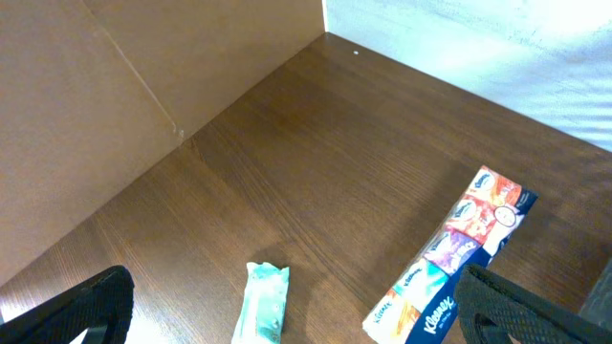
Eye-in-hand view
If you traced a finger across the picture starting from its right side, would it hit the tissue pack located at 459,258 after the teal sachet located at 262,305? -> no
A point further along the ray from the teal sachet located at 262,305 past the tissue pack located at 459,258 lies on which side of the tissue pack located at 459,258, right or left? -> right
